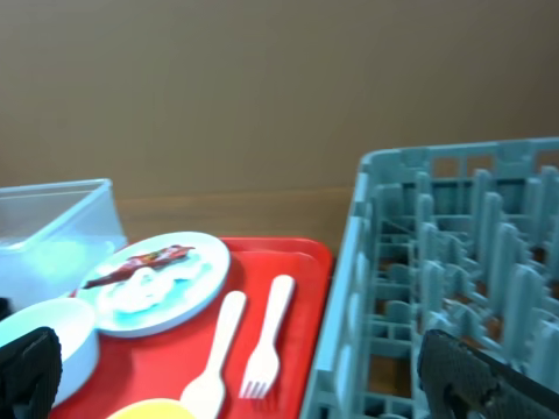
> Along the optical axis, what's the offset from point 221,336 to point 97,91?
roughly 0.282 metres
> What's the extra depth of point 174,21 beyond the spoon located at 218,350?
roughly 0.217 metres
> the depth at point 51,76?
roughly 0.635 metres
